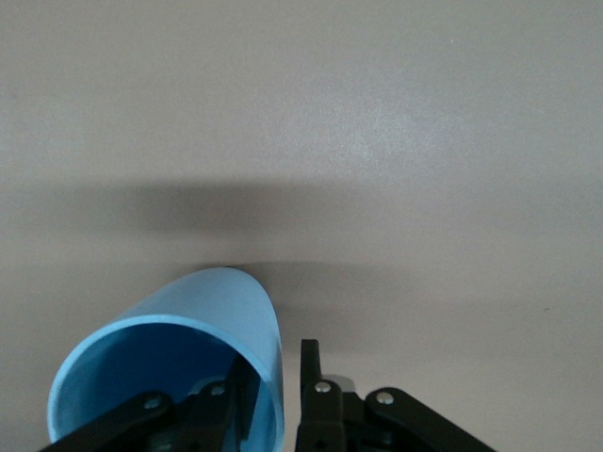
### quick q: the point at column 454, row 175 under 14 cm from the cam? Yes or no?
No.

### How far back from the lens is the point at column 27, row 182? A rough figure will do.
Depth: 20 cm.

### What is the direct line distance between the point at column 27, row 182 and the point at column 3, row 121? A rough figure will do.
My estimate is 3 cm.

